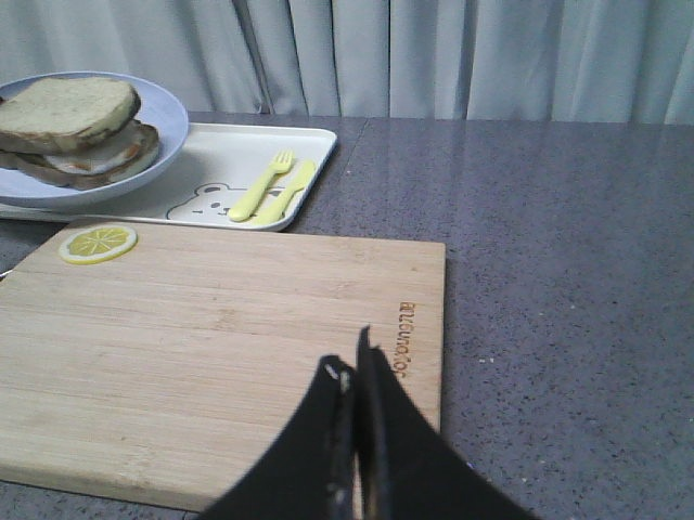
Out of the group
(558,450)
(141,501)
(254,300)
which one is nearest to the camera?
(141,501)

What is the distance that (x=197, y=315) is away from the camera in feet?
1.176

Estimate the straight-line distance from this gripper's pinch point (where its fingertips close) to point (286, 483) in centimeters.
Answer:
4.9

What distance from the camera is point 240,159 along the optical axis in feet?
2.065

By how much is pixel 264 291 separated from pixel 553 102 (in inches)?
20.56

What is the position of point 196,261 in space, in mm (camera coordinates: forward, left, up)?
(417, 114, -11)

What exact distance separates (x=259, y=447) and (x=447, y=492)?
22.0cm

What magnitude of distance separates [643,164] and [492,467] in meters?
0.467

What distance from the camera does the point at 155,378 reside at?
1.018 ft

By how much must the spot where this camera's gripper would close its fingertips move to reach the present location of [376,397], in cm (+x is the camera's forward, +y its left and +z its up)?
(-2.5, -0.3, 0.6)

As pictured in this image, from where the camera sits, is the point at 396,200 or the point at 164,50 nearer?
the point at 396,200

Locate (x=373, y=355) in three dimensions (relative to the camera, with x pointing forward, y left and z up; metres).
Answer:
(0.111, -0.006, -0.023)

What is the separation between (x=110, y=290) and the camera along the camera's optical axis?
387 millimetres

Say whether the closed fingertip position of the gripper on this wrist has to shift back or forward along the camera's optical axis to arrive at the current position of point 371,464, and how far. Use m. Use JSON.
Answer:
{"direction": "back", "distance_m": 0.038}

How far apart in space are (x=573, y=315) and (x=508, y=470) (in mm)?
145

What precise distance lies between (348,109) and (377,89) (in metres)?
0.052

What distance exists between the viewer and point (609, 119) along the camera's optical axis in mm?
705

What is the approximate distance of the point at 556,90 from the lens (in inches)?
27.68

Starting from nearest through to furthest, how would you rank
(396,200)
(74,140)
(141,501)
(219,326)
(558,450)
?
(141,501) < (558,450) < (219,326) < (74,140) < (396,200)

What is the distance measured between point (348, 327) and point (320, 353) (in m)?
0.029

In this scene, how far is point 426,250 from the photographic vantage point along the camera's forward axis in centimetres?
42.0

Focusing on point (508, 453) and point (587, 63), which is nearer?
point (508, 453)

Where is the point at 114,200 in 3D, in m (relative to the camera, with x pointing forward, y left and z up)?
(0.540, 0.230, 0.047)

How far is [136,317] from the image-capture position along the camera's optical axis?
0.359 m

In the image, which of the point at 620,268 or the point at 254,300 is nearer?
the point at 254,300

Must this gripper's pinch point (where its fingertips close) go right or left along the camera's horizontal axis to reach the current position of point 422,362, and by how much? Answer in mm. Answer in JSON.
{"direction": "right", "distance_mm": 43}

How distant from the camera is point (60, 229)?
0.495m
